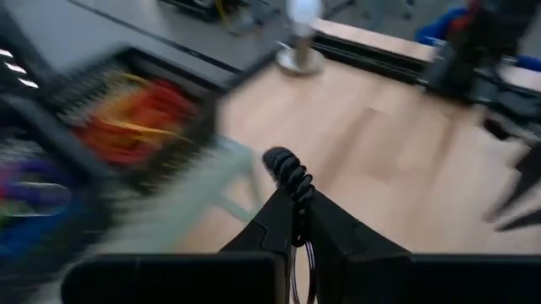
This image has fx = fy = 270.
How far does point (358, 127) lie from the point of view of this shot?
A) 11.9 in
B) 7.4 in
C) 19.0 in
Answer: C
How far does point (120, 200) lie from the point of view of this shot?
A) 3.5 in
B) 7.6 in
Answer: B
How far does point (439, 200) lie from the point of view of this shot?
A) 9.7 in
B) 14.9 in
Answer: B
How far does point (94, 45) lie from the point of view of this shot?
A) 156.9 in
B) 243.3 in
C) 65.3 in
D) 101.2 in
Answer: D
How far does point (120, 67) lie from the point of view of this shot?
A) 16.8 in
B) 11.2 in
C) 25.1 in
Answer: B
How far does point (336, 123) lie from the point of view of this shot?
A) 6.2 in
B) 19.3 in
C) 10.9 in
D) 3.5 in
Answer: B
